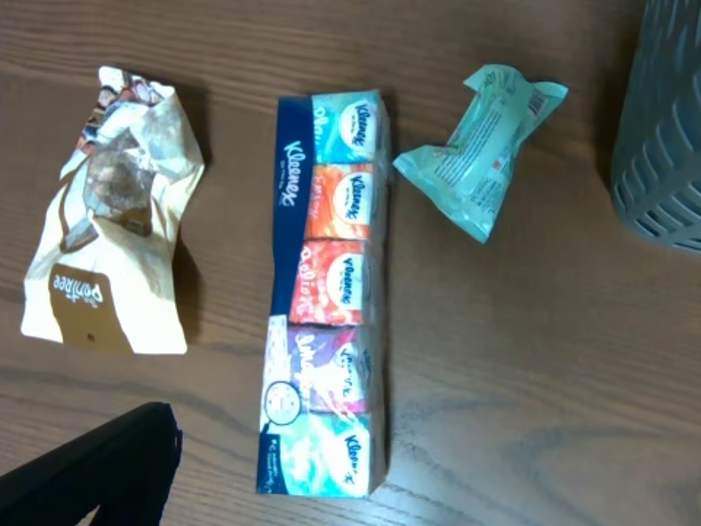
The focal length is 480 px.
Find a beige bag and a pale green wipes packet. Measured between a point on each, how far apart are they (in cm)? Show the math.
Beige bag: at (100, 306), depth ≈ 33.6 cm
Pale green wipes packet: at (460, 170), depth ≈ 33.2 cm
Offset across the image ≈ 27.4 cm
Depth offset = 33.6 - 33.2 = 0.4 cm
Total distance = sqrt(offset across the image^2 + depth offset^2) = sqrt(27.4^2 + 0.4^2) = 27.4 cm
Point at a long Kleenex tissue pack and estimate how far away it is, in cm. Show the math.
Location: (320, 455)
Opposite edges: (319, 496), (342, 93)
Span in pixels = sqrt((342 - 319)^2 + (496 - 93)^2) = 404 px
Real span ≈ 26.2 cm
Depth = focal length * real span / span in pixels = 480 * 26.2 / 404 = 31.1 cm
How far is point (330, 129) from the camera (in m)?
0.322
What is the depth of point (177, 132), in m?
0.348
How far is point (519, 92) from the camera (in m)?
0.330
